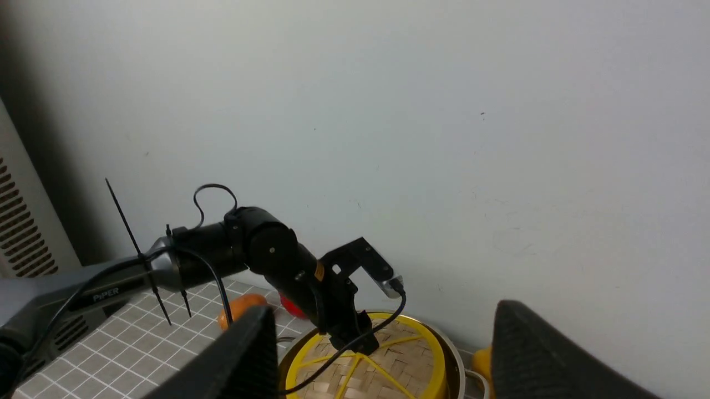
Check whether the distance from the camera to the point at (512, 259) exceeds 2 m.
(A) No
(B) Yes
A
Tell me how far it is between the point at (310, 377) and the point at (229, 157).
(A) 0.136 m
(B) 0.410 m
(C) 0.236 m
B
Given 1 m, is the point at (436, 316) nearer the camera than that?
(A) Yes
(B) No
A
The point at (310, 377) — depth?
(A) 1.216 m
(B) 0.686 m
B
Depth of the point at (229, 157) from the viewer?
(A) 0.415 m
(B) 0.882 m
B
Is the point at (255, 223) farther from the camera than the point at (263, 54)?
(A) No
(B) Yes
A
